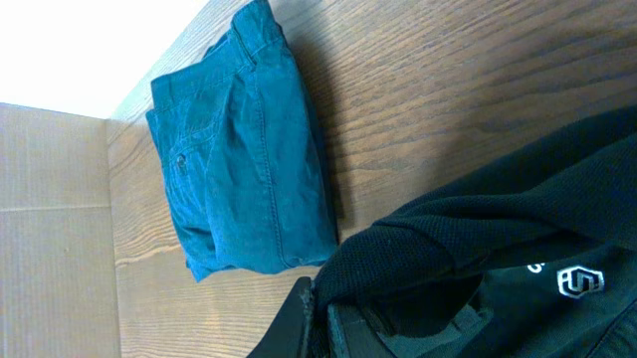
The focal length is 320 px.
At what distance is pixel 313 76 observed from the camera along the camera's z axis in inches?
13.88

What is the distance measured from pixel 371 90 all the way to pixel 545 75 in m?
0.138

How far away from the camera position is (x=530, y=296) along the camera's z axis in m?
0.210

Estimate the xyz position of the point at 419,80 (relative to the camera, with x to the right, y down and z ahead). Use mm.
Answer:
(84, -85, 277)

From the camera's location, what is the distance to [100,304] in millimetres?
661

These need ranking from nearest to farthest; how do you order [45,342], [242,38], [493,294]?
[493,294] → [242,38] → [45,342]

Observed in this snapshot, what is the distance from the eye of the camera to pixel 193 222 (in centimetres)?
37.2

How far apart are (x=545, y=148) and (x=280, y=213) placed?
0.623ft

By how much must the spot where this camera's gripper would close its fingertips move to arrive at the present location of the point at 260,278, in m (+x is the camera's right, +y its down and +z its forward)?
(-0.074, 0.088, 0.301)

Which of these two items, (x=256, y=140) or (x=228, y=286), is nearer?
(x=256, y=140)

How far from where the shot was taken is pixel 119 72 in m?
0.614

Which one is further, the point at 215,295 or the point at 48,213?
the point at 48,213

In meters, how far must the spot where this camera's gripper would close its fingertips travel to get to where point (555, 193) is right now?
0.089

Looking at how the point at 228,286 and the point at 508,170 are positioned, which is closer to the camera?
the point at 508,170

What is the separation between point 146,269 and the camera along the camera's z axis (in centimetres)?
59.4

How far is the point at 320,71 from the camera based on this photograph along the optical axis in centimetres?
34.7

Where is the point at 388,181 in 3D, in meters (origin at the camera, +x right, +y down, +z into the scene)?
(0.061, 0.002, 0.292)

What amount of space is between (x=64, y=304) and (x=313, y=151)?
2.139ft

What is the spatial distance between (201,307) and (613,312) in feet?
1.530

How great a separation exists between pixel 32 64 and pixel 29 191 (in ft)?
0.803

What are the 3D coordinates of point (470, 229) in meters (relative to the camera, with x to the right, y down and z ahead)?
(0.046, 0.015, 0.099)

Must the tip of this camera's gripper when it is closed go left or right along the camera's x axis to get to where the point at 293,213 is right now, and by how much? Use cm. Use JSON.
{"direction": "left", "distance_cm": 2.2}

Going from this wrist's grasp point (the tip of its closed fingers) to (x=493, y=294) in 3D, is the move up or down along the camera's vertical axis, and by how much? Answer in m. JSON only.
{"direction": "down", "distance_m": 0.044}

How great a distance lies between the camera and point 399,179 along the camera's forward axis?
0.938 ft

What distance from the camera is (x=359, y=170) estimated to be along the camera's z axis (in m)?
0.311

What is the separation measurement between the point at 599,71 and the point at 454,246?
19.4 centimetres

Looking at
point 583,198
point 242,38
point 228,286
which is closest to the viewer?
point 583,198
